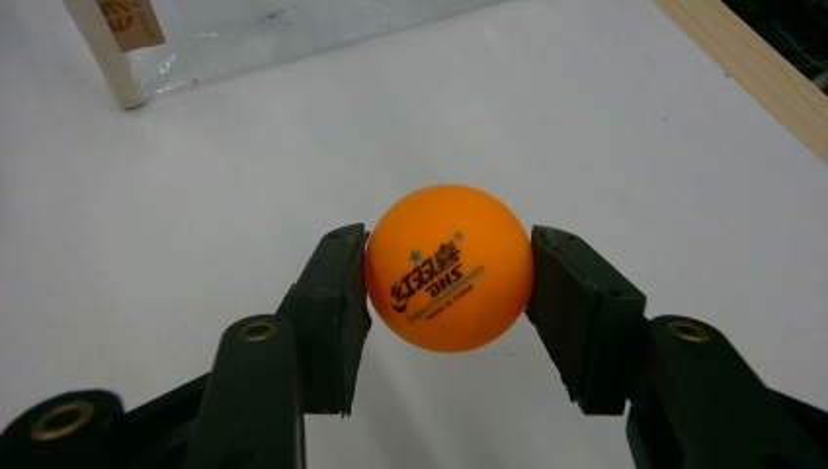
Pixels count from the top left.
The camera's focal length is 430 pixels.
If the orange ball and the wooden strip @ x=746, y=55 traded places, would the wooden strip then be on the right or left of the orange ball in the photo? Left.
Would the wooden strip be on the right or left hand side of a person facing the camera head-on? Left.
